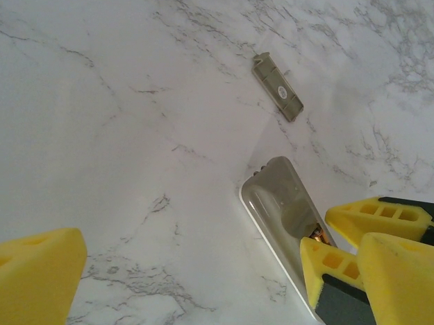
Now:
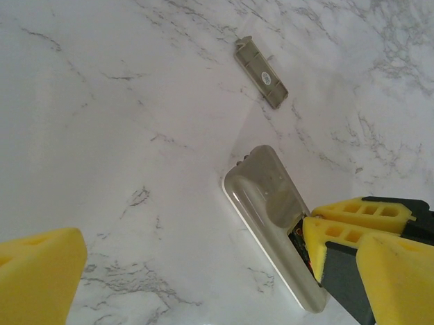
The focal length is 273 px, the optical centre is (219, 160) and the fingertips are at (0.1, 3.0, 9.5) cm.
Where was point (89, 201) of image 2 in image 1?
[114, 206]
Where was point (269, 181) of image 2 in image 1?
[285, 191]
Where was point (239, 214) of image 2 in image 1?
[255, 223]
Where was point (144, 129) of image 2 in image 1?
[166, 139]
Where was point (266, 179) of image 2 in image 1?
[282, 189]
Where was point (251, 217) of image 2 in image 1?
[267, 226]
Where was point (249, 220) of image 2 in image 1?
[265, 229]
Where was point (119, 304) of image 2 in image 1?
[138, 306]
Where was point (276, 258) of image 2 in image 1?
[290, 268]
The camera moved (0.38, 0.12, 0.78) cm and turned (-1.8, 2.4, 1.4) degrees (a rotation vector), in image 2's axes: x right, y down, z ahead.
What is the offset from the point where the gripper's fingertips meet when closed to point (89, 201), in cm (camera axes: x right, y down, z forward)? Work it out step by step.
Same point in image 1: (114, 206)
Lens distortion: small
Without the rotation = (114, 206) rotated by (1.8, -2.4, -1.4) degrees = (102, 201)
Parallax in x = 102 - 89 = 13 px
Pixels from centre = 102 - 219 = -117 px
Depth = (focal length * move right - pixels from centre * move ahead) / parallax = (273 * 0.38 - (-117) * 0.78) / 13 = (103.74 - (-91.26)) / 13 = 195 / 13 = 15.0 cm
Right of the camera = (x - centre x) * depth / focal length = (89 - 219) * 15.0 / 273 = -7.1 cm
Down from the camera = (y - centre y) * depth / focal length = (201 - 160) * 15.0 / 273 = 2.3 cm
From the fingertips = (right, down, depth) - fingertips = (-7.1, 2.3, 15.0) - (0.1, 3.0, 9.5) = (-7.2, -0.7, 5.5) cm
If I closed now, would that point be between the fingertips? no
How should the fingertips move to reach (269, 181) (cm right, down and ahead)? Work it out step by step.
Same point in image 1: (285, 191)
Lens distortion: small
Without the rotation = (285, 191) rotated by (1.8, -2.4, -1.4) degrees = (273, 181)
Parallax in x = 273 - 269 = 4 px, too small to triangulate
Estimated depth ~ 18.3 cm
Right of the camera = (x - centre x) * depth / focal length = (269 - 219) * 18.3 / 273 = 3.4 cm
Down from the camera = (y - centre y) * depth / focal length = (181 - 160) * 18.3 / 273 = 1.4 cm
From the fingertips = (right, down, depth) - fingertips = (3.4, 1.4, 18.3) - (0.1, 3.0, 9.5) = (3.3, -1.6, 8.8) cm
If I closed now, would that point be between the fingertips? no
